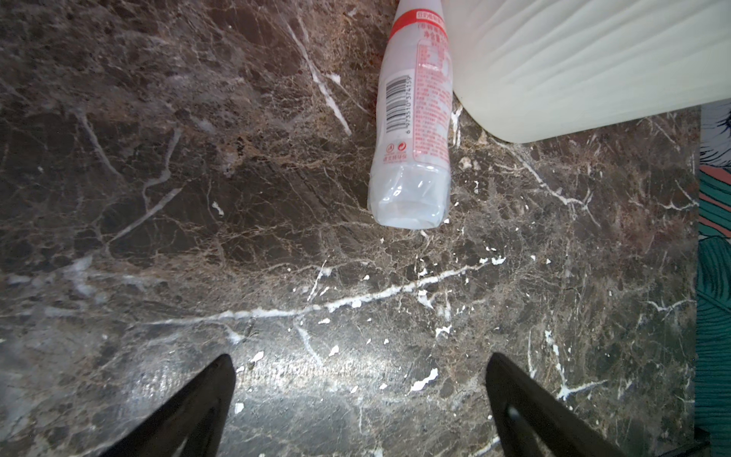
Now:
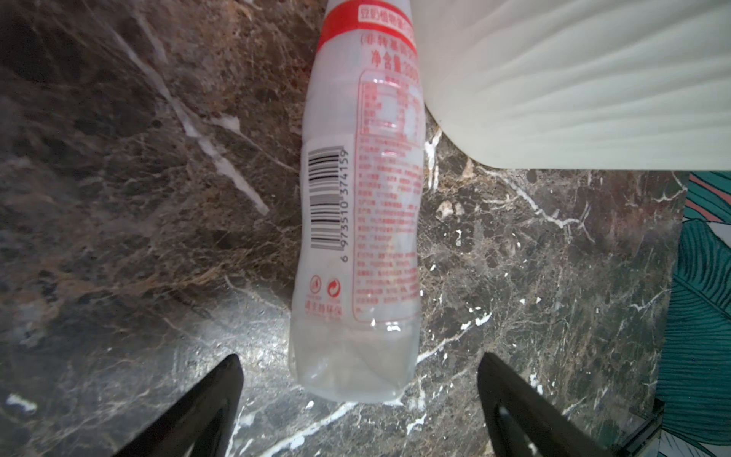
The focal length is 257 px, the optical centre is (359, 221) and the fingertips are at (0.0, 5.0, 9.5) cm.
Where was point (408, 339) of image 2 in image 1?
[443, 186]
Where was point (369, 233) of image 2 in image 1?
[422, 119]
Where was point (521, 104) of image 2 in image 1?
[511, 71]
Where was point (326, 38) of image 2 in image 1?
[398, 28]
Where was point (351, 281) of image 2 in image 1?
[412, 142]
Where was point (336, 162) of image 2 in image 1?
[404, 83]
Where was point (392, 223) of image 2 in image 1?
[435, 117]
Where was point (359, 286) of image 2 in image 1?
[417, 144]
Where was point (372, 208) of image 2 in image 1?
[424, 106]
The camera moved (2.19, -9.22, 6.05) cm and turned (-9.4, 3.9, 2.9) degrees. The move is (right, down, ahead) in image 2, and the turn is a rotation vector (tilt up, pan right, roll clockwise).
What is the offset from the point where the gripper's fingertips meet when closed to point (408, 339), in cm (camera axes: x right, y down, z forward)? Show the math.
In image 1: (443, 186)
Lens distortion: small
Without the rotation = (443, 186) rotated by (9.4, -3.9, -2.9) degrees = (424, 139)
Parallax in y = 139 - 339 = -200 px
Pixels from centre = 139 - 221 = -82 px
Depth = (focal length * move down - pixels from centre * move ahead) / parallax = (257 * (-9.22) - (-82) * 6.05) / (-200) = (-2369.54 - (-496.1)) / (-200) = -1873.44 / (-200) = 9.4 cm
Right of the camera ≈ 1.8 cm
Down from the camera ≈ 4.0 cm
From the fingertips = (right, down, depth) - fingertips = (1.8, 4.0, 9.4) - (0.0, 5.0, 9.5) = (1.8, -1.0, -0.1) cm
Between the fingers? yes
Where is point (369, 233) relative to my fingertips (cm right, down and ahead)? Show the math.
In image 1: (422, 119)
Lens distortion: small
Without the rotation = (422, 119) rotated by (9.4, -3.9, -2.9) degrees = (402, 65)
Parallax in y = 65 - 233 = -168 px
Pixels from centre = 65 - 221 = -156 px
Depth = (focal length * move down - pixels from centre * move ahead) / parallax = (257 * (-9.22) - (-156) * 6.05) / (-168) = (-2369.54 - (-943.8)) / (-168) = -1425.74 / (-168) = 8.5 cm
Right of the camera = (x - centre x) * depth / focal length = (369 - 359) * 8.5 / 257 = 0.3 cm
Down from the camera = (y - centre y) * depth / focal length = (233 - 221) * 8.5 / 257 = 0.4 cm
From the fingertips = (right, down, depth) - fingertips = (0.3, 0.4, 8.5) - (0.0, 5.0, 9.5) = (0.3, -4.6, -1.0) cm
Between the fingers? no
